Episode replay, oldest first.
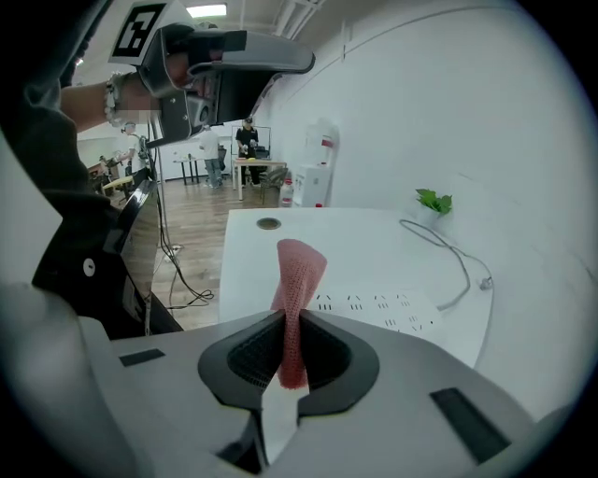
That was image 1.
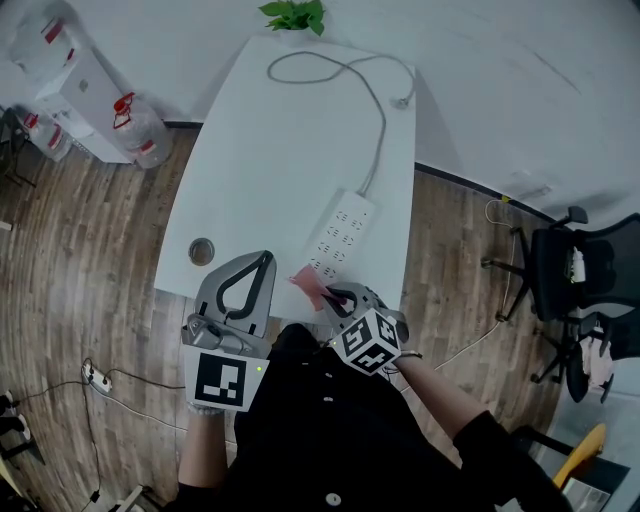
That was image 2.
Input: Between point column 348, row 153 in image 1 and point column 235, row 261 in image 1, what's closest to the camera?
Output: It looks like point column 235, row 261 in image 1 is nearer.
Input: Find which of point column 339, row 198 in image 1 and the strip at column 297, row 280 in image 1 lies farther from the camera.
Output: Point column 339, row 198 in image 1 is further.
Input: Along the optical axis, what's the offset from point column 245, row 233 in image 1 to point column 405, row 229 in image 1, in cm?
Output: It's 17.0 cm farther away.
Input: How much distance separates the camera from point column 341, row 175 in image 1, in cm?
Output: Its depth is about 125.7 cm.
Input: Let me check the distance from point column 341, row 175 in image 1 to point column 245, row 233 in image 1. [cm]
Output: Estimated: 123.4 cm.
